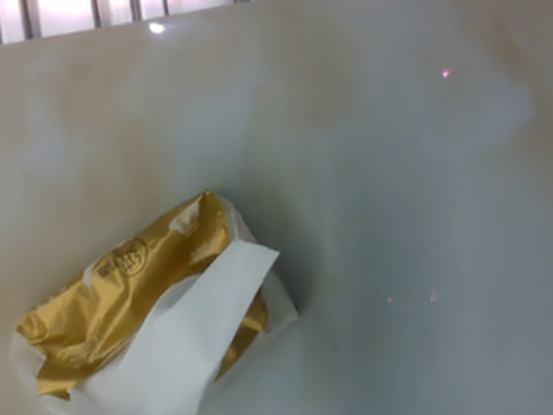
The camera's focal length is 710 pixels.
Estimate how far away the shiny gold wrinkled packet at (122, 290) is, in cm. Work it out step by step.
True size ≈ 13.4 cm
Endpoints: (44, 358), (226, 202)
Size in pixels = √((226 - 44)² + (358 - 202)²) = 240 px
Distance from the camera = focal length · true size / size in pixels = 710 · 13.4 / 240 = 39.6 cm
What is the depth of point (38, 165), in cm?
40.7
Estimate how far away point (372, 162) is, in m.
0.410
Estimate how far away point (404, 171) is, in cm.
41.1
